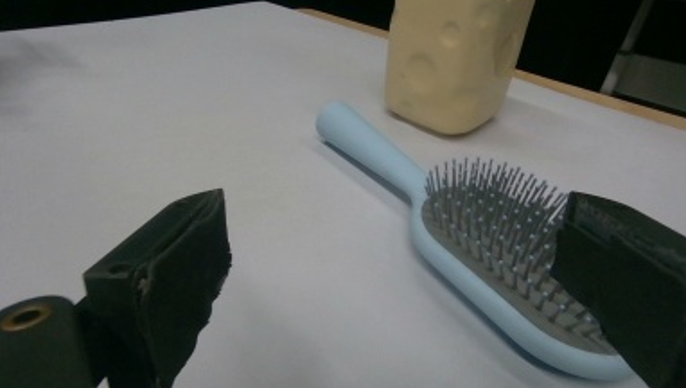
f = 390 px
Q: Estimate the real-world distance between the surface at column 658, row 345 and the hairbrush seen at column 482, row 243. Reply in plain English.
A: About 11.5 centimeters.
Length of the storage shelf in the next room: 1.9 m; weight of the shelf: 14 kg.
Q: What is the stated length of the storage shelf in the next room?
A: 1.9 m
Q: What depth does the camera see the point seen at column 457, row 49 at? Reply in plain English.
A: The depth is 26.1 centimeters.
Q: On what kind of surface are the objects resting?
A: A white tabletop
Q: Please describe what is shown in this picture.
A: A light blue hairbrush with grey bristles lies on a white surface near a pale yellow object with round dents, with dark gripper fingers visible at the lower edges.
